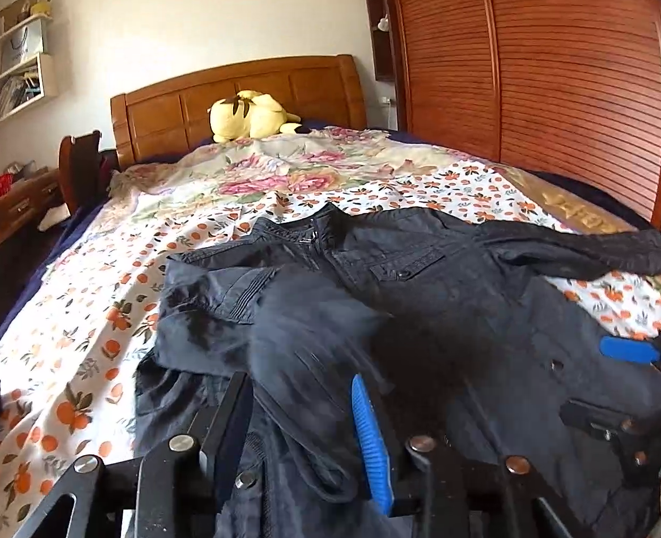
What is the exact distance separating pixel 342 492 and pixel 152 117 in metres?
1.905

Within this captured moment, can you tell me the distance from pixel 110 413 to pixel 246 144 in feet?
4.543

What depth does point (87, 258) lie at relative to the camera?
0.645m

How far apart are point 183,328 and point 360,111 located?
183.4 cm

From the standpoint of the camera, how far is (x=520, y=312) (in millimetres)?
342

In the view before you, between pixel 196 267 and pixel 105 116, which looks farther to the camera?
pixel 105 116

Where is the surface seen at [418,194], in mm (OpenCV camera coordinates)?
(215, -185, 771)

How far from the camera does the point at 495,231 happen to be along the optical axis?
0.480 m

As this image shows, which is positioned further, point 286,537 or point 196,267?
point 196,267

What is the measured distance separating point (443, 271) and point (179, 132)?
1.652 metres

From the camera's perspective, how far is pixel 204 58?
4.930 feet

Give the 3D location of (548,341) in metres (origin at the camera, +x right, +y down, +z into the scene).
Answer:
(0.240, 0.071, 0.295)

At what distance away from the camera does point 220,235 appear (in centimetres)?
61.2

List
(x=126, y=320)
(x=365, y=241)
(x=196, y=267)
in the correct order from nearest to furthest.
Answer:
(x=126, y=320)
(x=196, y=267)
(x=365, y=241)

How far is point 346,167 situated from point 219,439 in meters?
1.055

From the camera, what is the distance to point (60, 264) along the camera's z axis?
62.9cm

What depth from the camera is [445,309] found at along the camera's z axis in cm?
37.3

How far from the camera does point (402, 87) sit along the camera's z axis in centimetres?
152.2

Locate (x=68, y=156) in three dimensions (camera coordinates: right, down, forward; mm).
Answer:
(-924, -443, 852)

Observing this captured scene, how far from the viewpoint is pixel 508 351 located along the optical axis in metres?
0.294

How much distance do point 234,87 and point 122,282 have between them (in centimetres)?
150.2

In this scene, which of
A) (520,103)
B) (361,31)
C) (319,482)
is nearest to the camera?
(319,482)

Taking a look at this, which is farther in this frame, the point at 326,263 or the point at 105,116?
the point at 105,116
